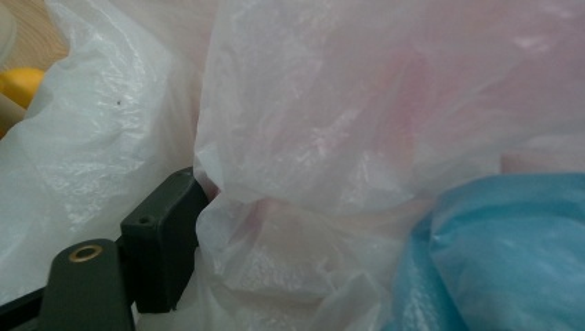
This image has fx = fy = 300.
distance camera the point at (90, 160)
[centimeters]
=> 9.6cm.
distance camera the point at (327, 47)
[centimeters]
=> 8.8cm.
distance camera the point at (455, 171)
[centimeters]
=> 8.8cm.
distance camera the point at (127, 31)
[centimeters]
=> 12.0cm.
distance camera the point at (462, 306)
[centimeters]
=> 6.7cm.
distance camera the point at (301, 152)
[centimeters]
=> 8.6cm.
